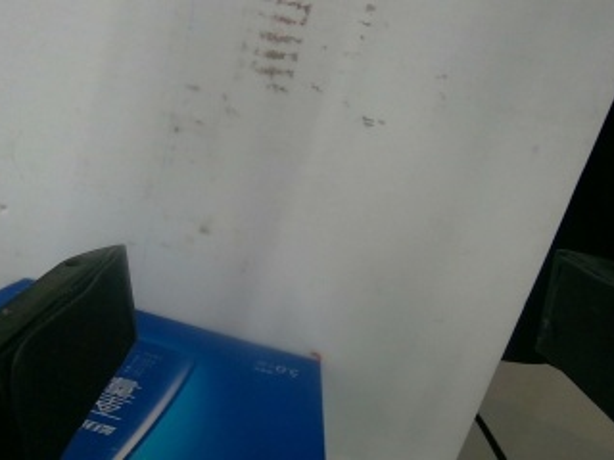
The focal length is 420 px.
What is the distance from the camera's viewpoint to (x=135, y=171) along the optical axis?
30.4 centimetres

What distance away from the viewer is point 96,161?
302 mm

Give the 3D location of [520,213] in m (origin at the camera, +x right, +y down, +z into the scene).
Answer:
(0.160, -0.012, 0.317)

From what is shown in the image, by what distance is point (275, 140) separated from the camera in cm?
30.1

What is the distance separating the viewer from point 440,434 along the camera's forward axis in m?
0.357

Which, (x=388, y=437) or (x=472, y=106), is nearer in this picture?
(x=472, y=106)

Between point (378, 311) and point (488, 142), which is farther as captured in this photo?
point (378, 311)

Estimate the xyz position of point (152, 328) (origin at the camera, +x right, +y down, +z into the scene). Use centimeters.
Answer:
(-11.5, 7.4, 30.6)

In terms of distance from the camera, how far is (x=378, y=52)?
0.290 m

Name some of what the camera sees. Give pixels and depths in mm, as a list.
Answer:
- blue box (204, 403): 245 mm

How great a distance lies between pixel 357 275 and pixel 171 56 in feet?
0.687

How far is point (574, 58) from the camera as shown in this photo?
0.293m

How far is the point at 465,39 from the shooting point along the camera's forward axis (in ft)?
0.949

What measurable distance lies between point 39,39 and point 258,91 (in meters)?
0.157

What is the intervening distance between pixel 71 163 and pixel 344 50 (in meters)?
0.214

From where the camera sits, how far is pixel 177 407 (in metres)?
0.235

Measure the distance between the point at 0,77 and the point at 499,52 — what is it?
1.158ft

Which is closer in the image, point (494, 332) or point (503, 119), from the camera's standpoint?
point (503, 119)
